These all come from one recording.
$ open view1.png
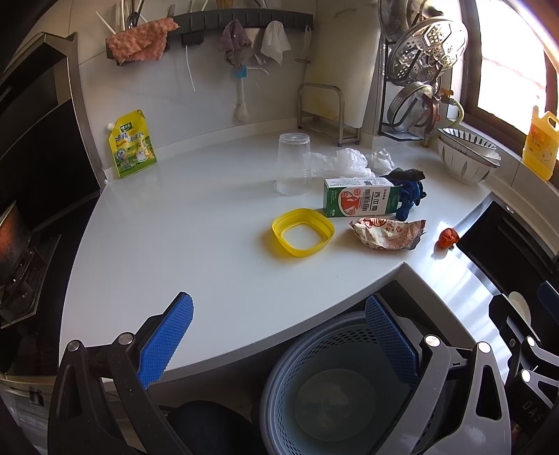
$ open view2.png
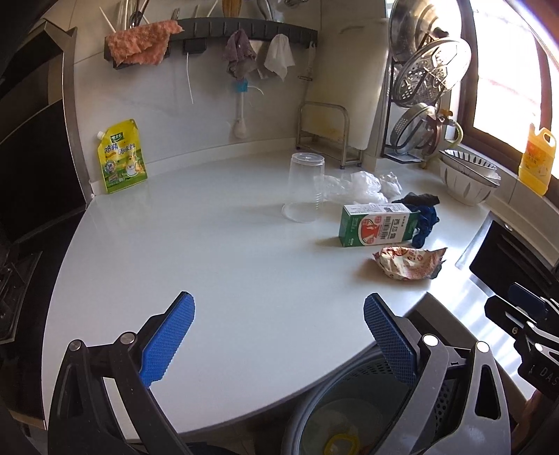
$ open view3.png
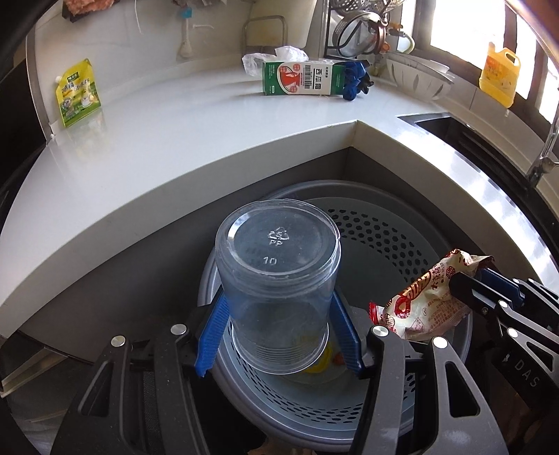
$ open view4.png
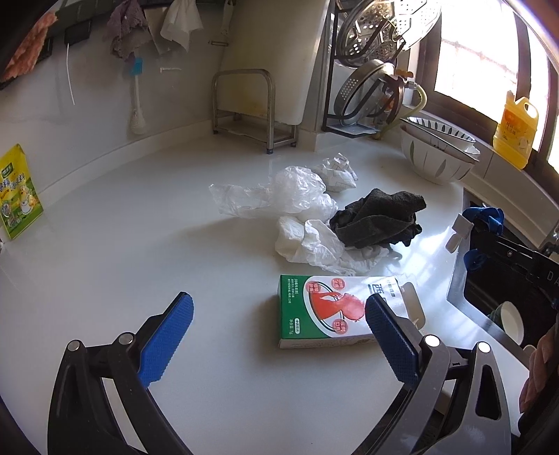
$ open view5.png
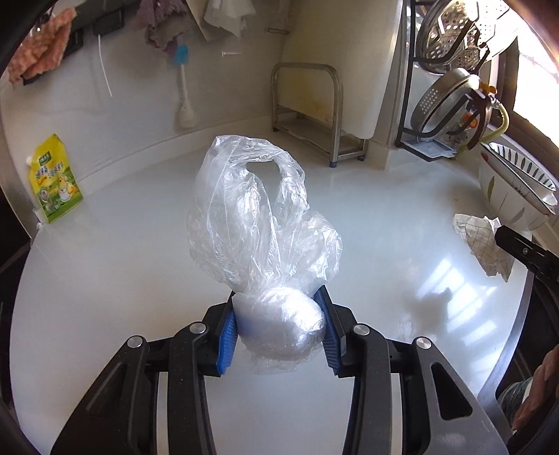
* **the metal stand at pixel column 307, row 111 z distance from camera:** 13.4 inches
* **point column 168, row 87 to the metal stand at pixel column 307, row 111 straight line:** 11.0 inches
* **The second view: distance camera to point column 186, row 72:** 15.6 inches
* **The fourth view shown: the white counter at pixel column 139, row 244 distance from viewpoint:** 8.1 inches
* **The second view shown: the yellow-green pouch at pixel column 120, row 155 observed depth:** 16.3 inches
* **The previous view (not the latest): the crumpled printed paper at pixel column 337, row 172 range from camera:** 10.8 inches
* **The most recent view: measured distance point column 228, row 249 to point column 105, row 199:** 15.3 inches
